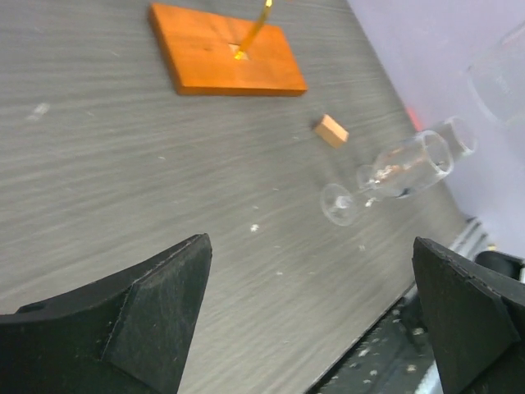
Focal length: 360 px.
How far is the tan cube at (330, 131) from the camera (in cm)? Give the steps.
Actual size ≈ 4.9 cm
Edges: (320, 122), (344, 142)
Apparent size = √((344 − 320)² + (142 − 122)²) = 31 px
Depth = focal length × actual size ÷ apparent size = 360 × 4.9 ÷ 31 = 56.9 cm
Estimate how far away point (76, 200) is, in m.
0.316
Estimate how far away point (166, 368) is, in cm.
10.5
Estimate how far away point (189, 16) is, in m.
0.453
